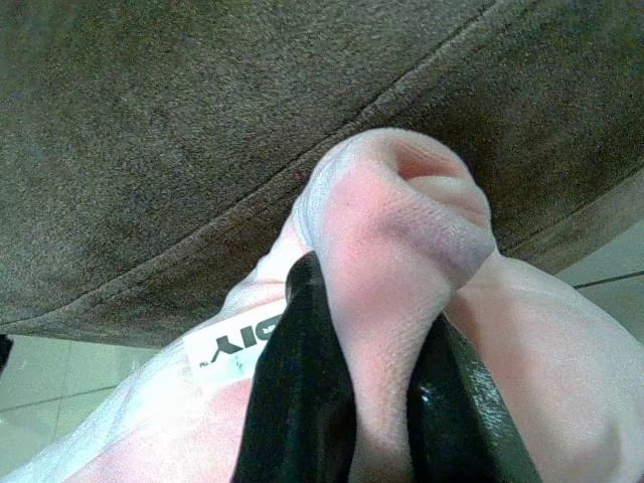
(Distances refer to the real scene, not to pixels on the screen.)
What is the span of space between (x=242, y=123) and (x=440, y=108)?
5.9 centimetres

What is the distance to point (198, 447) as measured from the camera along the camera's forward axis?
10.2cm

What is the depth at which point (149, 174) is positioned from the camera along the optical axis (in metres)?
0.133

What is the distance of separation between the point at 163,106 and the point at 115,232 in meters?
0.055

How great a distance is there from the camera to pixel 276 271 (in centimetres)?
12.3

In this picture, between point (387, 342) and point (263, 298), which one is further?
point (263, 298)

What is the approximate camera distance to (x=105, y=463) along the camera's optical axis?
4.62 inches

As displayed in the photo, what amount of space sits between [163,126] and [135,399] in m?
0.086

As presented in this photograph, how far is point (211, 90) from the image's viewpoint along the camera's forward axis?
0.379 ft

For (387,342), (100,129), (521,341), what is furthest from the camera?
(100,129)

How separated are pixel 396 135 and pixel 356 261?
0.030 metres

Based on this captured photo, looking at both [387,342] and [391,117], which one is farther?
[391,117]

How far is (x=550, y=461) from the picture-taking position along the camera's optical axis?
0.085m

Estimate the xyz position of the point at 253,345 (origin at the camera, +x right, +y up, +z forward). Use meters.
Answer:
(-0.018, -0.028, 0.110)

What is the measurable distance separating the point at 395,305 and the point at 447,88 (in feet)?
0.266

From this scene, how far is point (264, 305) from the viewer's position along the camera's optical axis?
118 mm

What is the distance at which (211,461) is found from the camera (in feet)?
0.327

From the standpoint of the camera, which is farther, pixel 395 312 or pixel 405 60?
pixel 405 60

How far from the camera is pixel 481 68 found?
11.3cm

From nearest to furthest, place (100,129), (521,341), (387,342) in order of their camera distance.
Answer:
(387,342) < (521,341) < (100,129)

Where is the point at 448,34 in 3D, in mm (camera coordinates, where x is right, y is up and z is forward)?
(34, 54, 106)

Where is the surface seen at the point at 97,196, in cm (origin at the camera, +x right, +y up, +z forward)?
(-7.9, 1.6, 14.2)
